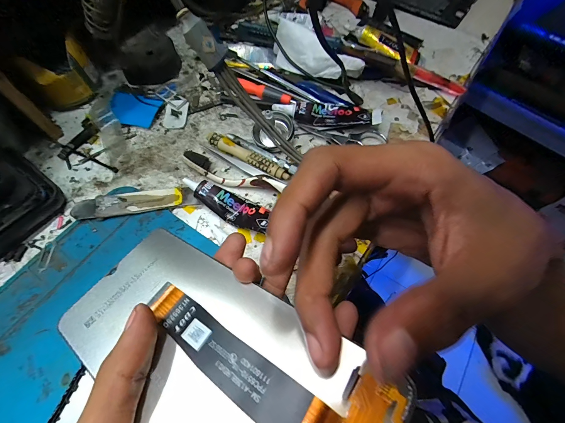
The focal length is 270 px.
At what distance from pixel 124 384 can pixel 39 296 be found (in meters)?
0.17

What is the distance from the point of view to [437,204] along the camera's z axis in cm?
10.1

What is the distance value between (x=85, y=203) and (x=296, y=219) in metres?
0.23

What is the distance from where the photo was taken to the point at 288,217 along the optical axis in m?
0.09

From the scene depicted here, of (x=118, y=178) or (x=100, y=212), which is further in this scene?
(x=118, y=178)

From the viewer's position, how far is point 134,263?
0.513 ft

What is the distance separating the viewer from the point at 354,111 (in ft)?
0.91

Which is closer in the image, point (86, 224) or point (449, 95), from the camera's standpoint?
point (86, 224)

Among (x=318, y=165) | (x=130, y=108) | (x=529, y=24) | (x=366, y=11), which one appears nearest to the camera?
(x=318, y=165)

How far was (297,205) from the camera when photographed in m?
0.09

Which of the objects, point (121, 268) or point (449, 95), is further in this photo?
point (449, 95)

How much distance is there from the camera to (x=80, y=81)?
0.925 feet

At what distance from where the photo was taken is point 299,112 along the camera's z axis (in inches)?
10.99

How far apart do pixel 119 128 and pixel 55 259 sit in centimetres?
13.9

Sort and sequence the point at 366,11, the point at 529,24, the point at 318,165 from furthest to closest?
the point at 529,24
the point at 366,11
the point at 318,165

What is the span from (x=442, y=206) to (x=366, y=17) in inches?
14.85

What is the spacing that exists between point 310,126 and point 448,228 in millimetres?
203

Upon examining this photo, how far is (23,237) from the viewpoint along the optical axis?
0.763 ft

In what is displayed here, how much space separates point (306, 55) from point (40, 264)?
320mm

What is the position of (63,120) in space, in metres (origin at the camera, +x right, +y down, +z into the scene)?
(-0.233, -0.097, 0.292)

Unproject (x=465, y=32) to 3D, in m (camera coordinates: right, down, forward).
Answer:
(0.249, -0.244, 0.372)

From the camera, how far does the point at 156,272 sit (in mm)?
149

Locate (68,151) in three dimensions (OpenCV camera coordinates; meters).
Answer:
(-0.213, -0.060, 0.272)
